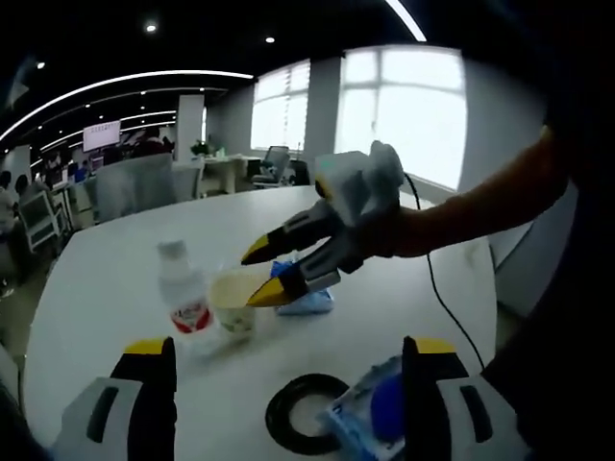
Prompt: Which lies at a shorter distance from the camera: the cup located at (233, 300) or the bottle located at (183, 288)?
Response: The bottle

Prompt: Depth order question: does the blue packet located at (312, 300) come after pixel (331, 114) going away from the camera?
Response: No

Prompt: What is the true 3D distance from the cup located at (233, 300) to pixel (201, 395) (metres)?
Response: 0.146 m

Prompt: For this image, determine the depth of pixel (284, 365). (in metres)
Response: 0.245 m

Prompt: I need to know which of pixel (359, 114) and pixel (412, 128) is farther from the camera.
Response: Pixel (359, 114)

Prompt: Quick sanity check: pixel (218, 387) more than 0.09 m out from the camera?
Response: Yes

Prompt: Does pixel (201, 395) lie farther from the camera than pixel (413, 290)?
Response: No

